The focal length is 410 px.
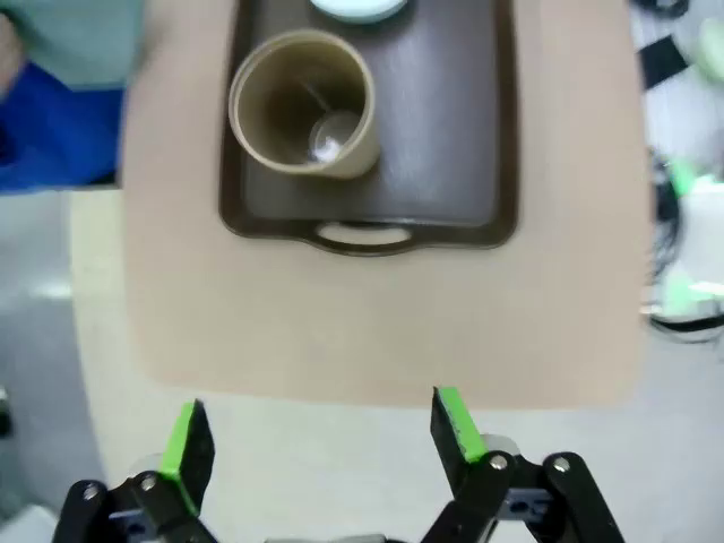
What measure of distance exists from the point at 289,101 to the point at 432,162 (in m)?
0.15

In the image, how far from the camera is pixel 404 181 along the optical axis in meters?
0.38

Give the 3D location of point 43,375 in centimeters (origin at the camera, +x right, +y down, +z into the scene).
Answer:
(-133.6, 40.9, 138.7)

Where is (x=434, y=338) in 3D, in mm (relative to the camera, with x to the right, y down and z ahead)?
(80, 57, 394)

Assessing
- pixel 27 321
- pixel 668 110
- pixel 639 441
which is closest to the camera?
pixel 668 110

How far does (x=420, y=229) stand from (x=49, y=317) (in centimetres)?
161.9

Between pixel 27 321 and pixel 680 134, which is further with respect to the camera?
pixel 27 321

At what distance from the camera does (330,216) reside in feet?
1.29

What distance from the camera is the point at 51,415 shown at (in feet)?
4.63

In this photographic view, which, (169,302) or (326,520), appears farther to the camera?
(326,520)

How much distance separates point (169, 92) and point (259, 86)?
23.1 centimetres

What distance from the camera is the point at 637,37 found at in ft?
1.46

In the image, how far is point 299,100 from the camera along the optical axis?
1.019ft

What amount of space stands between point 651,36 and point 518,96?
40.0cm

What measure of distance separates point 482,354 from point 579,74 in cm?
31.1

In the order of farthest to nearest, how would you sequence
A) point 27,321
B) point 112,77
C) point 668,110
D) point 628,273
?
point 27,321 → point 668,110 → point 112,77 → point 628,273

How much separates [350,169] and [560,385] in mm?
302

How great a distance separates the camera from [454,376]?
39.5 centimetres

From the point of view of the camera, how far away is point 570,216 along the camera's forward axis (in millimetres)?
363

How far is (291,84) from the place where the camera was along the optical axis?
27.9 centimetres

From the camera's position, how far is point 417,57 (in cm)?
36.2

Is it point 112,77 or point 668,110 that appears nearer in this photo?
point 112,77

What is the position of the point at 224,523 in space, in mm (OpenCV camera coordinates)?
(-392, 741, 1062)
